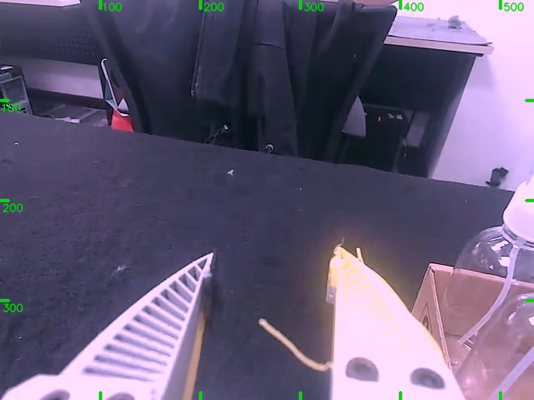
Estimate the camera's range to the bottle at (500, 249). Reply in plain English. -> In this image, the depth of the bottle at (500, 249) is roughly 17.7cm.
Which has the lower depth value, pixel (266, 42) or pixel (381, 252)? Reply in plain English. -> Comparing how far pixel (266, 42) and pixel (381, 252) are from the camera, the nearer is pixel (381, 252).
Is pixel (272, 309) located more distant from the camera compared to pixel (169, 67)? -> no
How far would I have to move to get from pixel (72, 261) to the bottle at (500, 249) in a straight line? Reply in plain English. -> A straight line from pixel (72, 261) to the bottle at (500, 249) would be 32.4cm long.
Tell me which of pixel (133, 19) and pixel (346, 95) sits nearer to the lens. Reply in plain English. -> Of pixel (133, 19) and pixel (346, 95), the camera is closer to pixel (133, 19).
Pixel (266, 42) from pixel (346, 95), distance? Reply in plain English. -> The actual distance between pixel (266, 42) and pixel (346, 95) is close to 18.8cm.
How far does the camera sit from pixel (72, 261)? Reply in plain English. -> The estimated depth of pixel (72, 261) from the camera is 33.5cm.
